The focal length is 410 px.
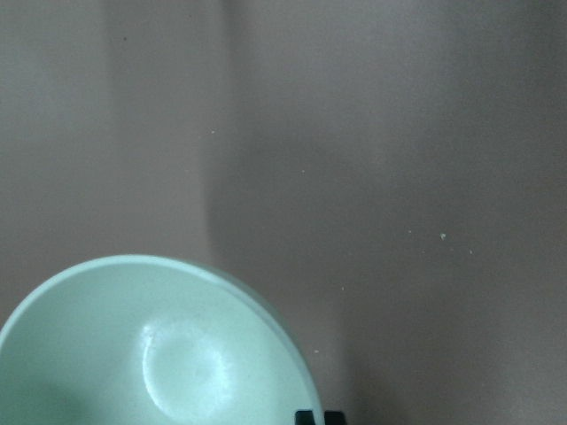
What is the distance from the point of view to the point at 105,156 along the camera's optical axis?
37.1cm

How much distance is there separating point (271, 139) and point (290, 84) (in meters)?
0.041

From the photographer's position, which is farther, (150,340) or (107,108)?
(107,108)

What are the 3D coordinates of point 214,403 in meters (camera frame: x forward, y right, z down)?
(0.206, -0.035, 0.097)

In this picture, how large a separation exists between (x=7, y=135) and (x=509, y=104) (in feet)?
1.529

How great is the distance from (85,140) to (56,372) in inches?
9.73

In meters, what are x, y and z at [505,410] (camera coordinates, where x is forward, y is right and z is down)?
(0.236, 0.128, 0.115)

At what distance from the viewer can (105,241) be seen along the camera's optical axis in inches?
14.64

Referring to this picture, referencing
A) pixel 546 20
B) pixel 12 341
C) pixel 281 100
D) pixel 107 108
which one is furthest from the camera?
pixel 107 108

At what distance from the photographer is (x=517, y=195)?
23.3cm

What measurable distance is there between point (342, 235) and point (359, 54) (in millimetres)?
121

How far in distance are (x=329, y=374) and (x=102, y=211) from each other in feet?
0.801

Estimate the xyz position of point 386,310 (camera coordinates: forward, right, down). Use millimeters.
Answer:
(266, 66, 64)

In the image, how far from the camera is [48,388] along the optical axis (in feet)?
0.638

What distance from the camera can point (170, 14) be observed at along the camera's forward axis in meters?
0.339

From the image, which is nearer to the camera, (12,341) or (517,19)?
(12,341)

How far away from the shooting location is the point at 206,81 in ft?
1.063

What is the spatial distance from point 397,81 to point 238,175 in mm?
131

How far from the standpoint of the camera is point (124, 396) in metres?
0.208

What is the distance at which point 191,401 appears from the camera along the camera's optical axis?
209 mm

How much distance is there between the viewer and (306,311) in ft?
0.950

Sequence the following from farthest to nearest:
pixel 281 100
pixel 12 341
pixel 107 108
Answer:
1. pixel 107 108
2. pixel 281 100
3. pixel 12 341

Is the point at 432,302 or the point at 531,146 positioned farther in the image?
the point at 432,302
